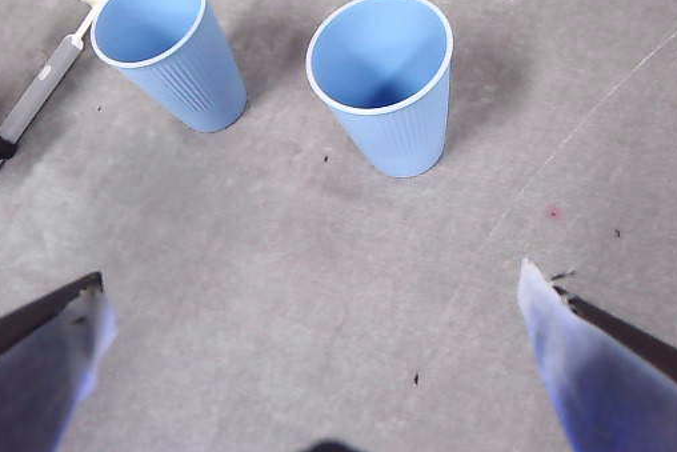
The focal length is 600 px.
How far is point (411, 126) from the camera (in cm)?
34.1
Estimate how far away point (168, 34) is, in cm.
45.6
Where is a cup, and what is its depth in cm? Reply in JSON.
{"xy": [380, 55], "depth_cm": 38.9}
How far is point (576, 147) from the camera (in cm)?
39.1
